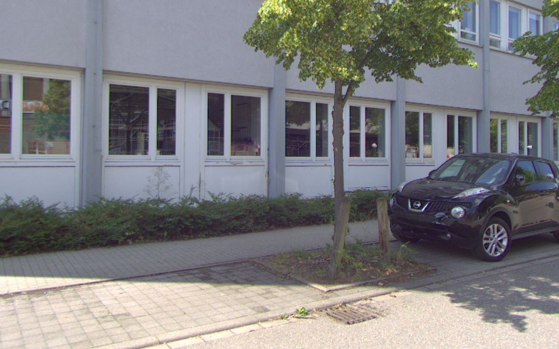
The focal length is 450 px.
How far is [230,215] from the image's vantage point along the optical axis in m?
9.07

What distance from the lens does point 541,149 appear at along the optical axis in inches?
774

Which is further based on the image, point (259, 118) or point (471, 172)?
point (259, 118)

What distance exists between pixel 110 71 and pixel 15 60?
180cm

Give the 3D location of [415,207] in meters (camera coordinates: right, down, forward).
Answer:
(2.10, 0.49, 7.19)

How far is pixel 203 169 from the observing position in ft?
35.3

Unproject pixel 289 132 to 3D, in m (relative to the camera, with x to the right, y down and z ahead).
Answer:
(0.46, -1.87, 20.96)

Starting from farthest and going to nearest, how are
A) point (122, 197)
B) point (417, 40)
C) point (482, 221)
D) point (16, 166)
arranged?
point (122, 197)
point (16, 166)
point (482, 221)
point (417, 40)

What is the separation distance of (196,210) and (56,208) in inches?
112

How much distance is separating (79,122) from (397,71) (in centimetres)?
638

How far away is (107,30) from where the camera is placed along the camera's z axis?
9.14 meters

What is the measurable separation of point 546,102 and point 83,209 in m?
10.5

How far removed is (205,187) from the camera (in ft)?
35.4

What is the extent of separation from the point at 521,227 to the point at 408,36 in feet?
12.0

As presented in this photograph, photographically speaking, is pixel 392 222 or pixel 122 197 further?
pixel 122 197

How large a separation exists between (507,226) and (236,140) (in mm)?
7638

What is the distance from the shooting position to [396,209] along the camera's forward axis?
7387 mm

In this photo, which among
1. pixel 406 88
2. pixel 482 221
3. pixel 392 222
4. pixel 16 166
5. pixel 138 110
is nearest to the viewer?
pixel 482 221

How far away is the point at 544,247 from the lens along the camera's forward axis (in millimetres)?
7880

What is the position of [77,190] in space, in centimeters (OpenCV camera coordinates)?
(-414, 33, 910)

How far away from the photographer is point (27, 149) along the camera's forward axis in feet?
28.7

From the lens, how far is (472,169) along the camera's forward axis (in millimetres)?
8977

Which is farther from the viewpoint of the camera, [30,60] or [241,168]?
[241,168]
